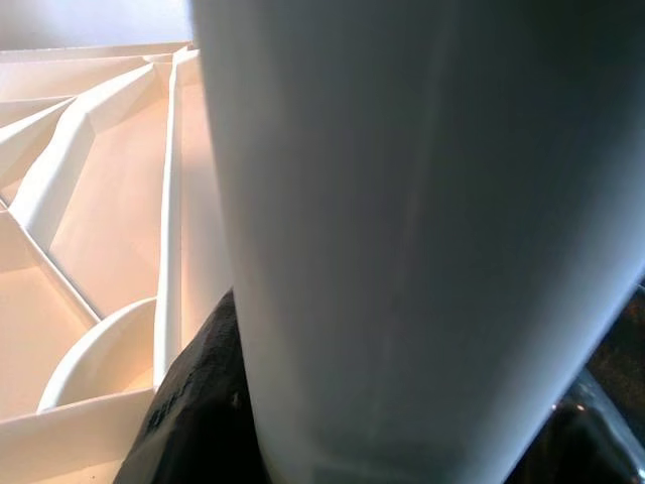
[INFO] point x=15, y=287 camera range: 14.7 cm
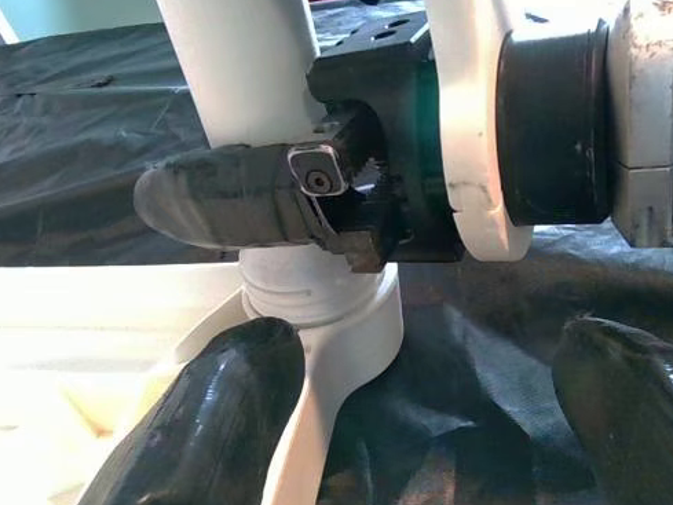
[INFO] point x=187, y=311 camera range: 20.3 cm
